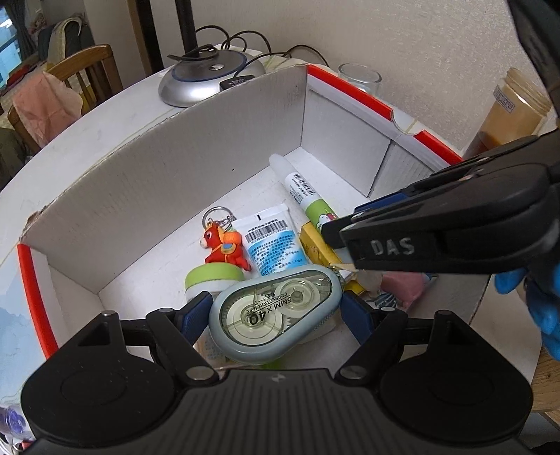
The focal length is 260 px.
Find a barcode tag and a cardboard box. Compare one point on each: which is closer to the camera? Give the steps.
Barcode tag: at (259, 232), depth: about 22.3 cm
Cardboard box: at (117, 239), depth: about 18.8 cm
Comparison: 18.8 < 22.3
Closer: cardboard box
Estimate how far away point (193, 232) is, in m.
0.239
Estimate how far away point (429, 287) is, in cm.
18.4
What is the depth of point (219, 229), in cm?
22.8
